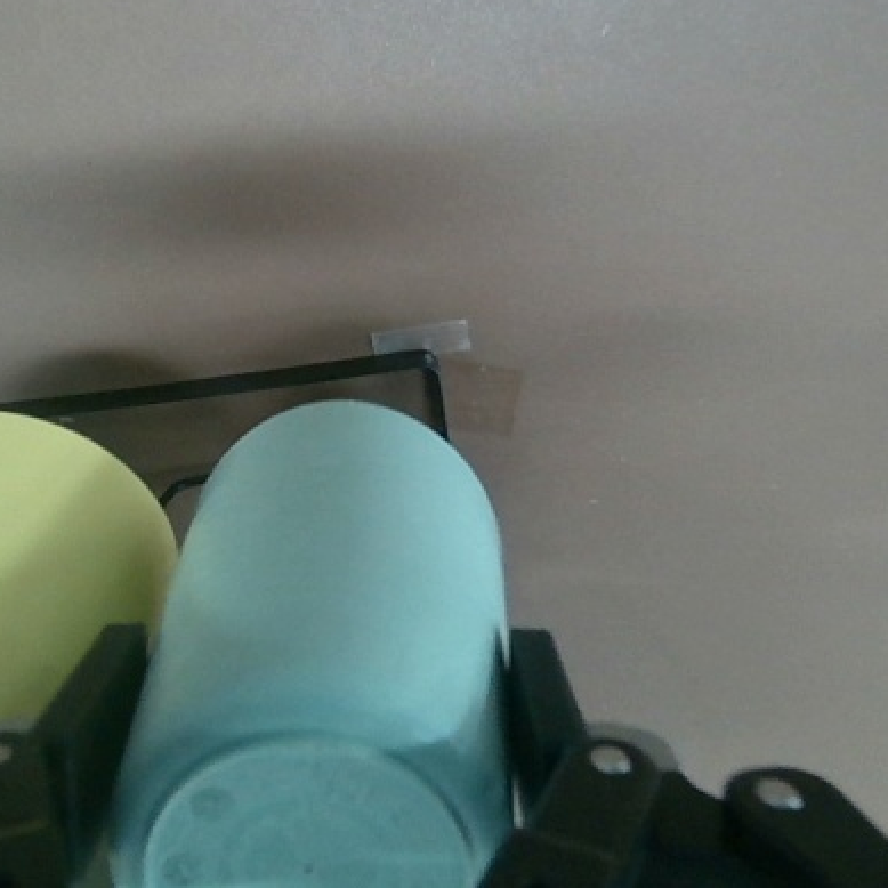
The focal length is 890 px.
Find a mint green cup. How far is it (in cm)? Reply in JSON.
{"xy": [318, 665], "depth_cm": 12.5}
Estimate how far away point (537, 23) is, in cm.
25.0
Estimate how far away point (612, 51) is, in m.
0.252
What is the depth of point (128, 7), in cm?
24.8
